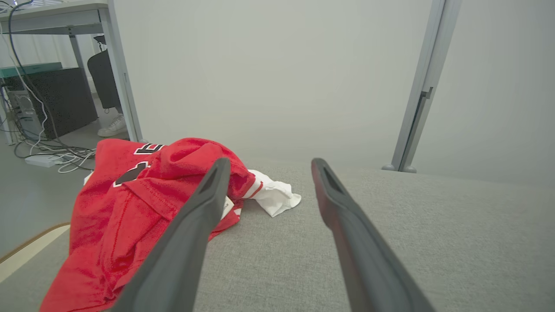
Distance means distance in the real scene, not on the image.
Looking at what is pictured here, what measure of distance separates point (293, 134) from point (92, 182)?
568 millimetres

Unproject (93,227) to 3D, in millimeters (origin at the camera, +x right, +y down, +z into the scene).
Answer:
(-211, 86, 235)

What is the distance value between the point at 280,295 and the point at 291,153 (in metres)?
0.586

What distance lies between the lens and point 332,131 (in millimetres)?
707

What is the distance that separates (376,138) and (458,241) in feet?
1.538

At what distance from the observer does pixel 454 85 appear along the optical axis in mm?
582

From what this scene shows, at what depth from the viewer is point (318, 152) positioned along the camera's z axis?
0.742 m

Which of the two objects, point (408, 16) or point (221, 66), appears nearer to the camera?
point (408, 16)

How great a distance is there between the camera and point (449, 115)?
2.022ft

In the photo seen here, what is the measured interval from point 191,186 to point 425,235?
0.299m

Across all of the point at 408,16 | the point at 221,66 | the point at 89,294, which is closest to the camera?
the point at 89,294

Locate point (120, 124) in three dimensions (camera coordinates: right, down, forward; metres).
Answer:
(-1.133, -0.202, 1.506)

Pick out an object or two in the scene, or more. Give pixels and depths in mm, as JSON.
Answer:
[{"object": "garment", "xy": [143, 203], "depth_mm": 246}, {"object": "black box", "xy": [56, 104], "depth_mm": 1386}]

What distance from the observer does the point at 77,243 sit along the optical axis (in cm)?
23.0

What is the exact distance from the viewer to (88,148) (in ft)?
4.281

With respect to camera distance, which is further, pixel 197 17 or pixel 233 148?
pixel 233 148

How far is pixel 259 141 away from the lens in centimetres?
77.6

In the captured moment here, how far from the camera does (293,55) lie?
635 mm
